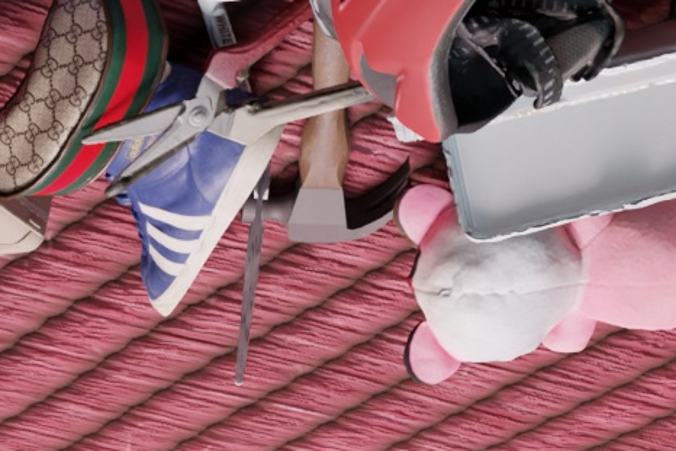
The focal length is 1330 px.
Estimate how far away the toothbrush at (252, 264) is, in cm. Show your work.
Opposite edges: (265, 170), (236, 385)
Physical size parallel to the image plane ≈ 13.4 cm
Size in pixels = √((265 − 236)² + (385 − 170)²) = 217 px
Depth = focal length × physical size ÷ size in pixels = 1330 × 13.4 ÷ 217 = 82.1 cm
